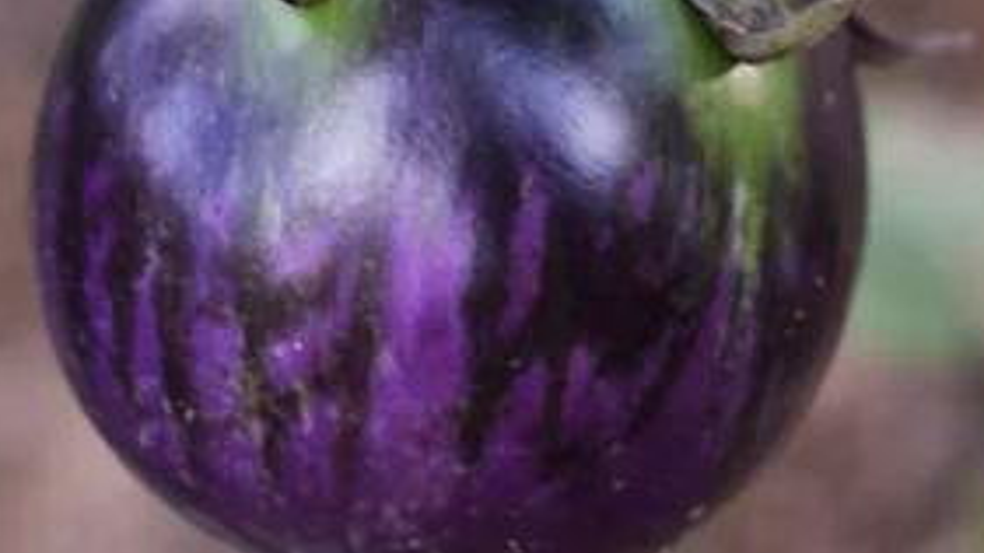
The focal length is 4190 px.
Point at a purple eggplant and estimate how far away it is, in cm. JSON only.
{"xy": [439, 225], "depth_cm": 27.6}
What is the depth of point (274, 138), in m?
0.278
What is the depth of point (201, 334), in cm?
28.0
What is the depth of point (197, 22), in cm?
28.3
